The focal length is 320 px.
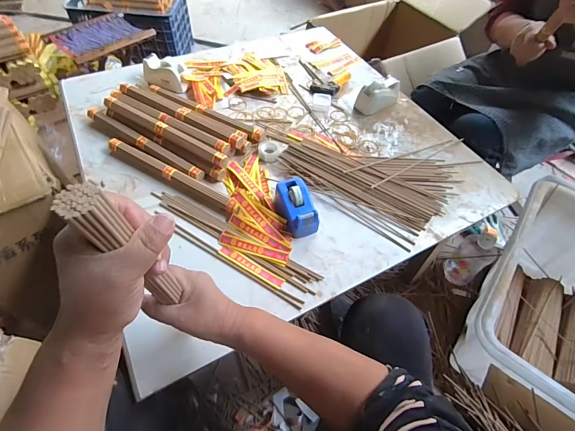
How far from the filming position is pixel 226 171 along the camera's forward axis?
63.8 centimetres

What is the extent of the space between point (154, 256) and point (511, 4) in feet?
3.64

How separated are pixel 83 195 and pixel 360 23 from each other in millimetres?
1330

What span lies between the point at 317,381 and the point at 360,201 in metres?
0.37

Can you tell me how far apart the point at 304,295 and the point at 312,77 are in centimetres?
61.6

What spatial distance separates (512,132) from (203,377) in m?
0.97

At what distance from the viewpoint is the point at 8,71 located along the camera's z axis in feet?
3.49

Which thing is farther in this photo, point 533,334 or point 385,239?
point 533,334

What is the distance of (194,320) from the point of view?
0.33 m

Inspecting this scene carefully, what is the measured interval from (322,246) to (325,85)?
0.46 metres

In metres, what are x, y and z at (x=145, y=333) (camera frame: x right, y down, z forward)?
(-0.206, 0.170, 0.462)

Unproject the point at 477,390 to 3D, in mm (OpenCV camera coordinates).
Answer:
(360, 331, 606)

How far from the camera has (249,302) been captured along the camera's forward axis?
1.657ft

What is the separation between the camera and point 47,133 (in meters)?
1.18

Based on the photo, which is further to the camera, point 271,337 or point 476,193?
point 476,193

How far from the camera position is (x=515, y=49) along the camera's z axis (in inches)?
29.22

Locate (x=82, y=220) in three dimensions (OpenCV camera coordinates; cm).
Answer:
(-11.5, 0.3, 17.9)

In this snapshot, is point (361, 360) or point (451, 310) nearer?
point (361, 360)

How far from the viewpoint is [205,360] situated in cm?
45.1

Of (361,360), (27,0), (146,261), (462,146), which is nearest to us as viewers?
(146,261)

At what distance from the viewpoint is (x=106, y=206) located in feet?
0.62

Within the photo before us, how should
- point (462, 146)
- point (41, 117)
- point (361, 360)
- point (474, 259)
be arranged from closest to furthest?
1. point (361, 360)
2. point (462, 146)
3. point (474, 259)
4. point (41, 117)

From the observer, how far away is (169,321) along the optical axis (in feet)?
1.08
